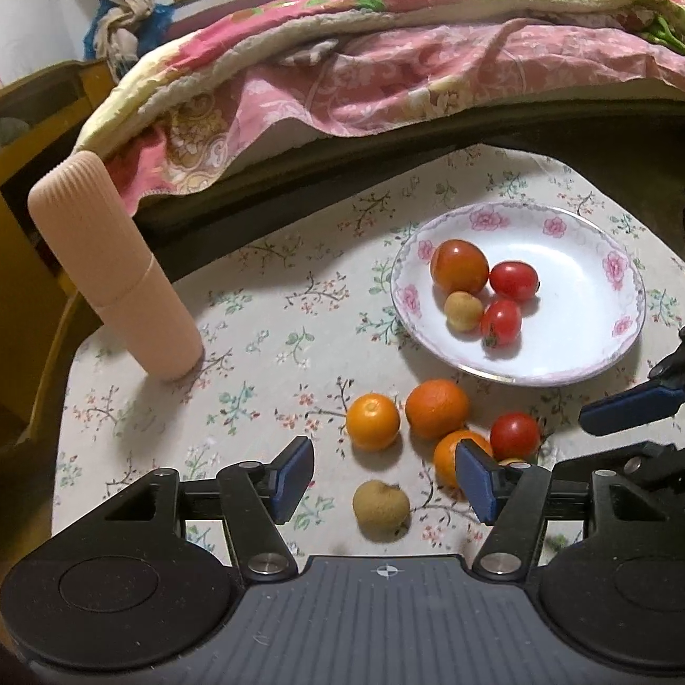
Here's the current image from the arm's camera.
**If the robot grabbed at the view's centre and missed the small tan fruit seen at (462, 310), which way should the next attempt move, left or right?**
right

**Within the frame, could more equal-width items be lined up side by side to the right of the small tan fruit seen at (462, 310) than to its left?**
no

